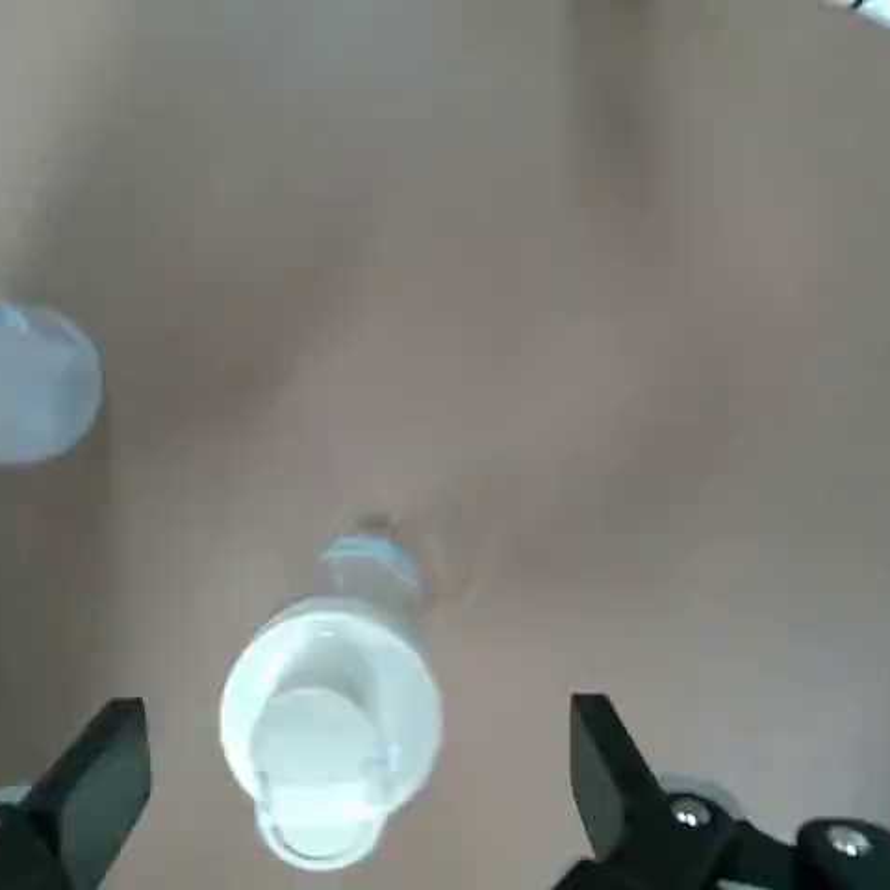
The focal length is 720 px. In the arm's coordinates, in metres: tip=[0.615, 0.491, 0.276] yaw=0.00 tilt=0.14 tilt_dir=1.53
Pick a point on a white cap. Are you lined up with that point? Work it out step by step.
White cap: pixel (330, 699)
Spot straight below the gripper: (377, 627)
Offset right in the picture ≈ -0.012 m
Offset up in the picture ≈ -0.016 m
Picture right, in the arm's axes = (cos(yaw), sin(yaw)) = (cos(0.00), sin(0.00)) = (1.000, 0.000)
Picture up, in the arm's axes = (-sin(yaw), cos(yaw)) = (0.000, 1.000)
Move = offset right * picture right + offset up * picture up = -0.012 * (1.000, 0.000) + (-0.016) * (0.000, 1.000) = (-0.012, -0.016) m
New position = tip + move = (0.615, 0.491) + (-0.012, -0.016) = (0.603, 0.475) m
Distance to move = sqrt((-0.012)^2 + (-0.016)^2) = 0.02000 m
Lined up (within 0.02 m)? 0.02000 >= 0.02, so no
